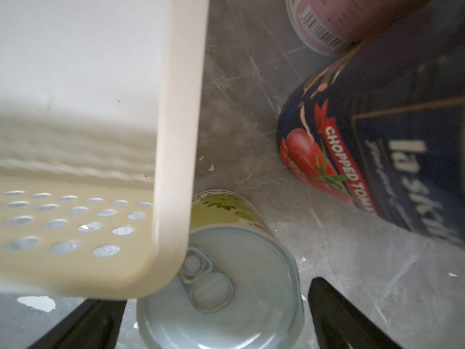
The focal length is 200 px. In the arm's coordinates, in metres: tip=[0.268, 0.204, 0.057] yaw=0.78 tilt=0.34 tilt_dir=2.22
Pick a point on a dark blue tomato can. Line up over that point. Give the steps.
Dark blue tomato can: pixel (382, 156)
Going straight down, the gripper lands at: (209, 238)
Offset right in the image ≈ 0.053 m
Offset up in the image ≈ 0.061 m
Image right, in the arm's axes = (cos(yaw), sin(yaw)) = (cos(0.78), sin(0.78)) = (0.711, 0.703)
Image up, in the arm's axes = (-sin(yaw), cos(yaw)) = (-0.703, 0.711)
Move = offset right × image right + offset up × image up = 0.053 × (0.711, 0.703) + 0.061 × (-0.703, 0.711) = (-0.005, 0.081) m
Target = tip + move = (0.268, 0.204) + (-0.005, 0.081) = (0.263, 0.285) m
Length of the move = √((-0.005)² + 0.081²) = 0.081 m
Lined up before the move (within 0.02 m)? 0.081 ≥ 0.02, so no
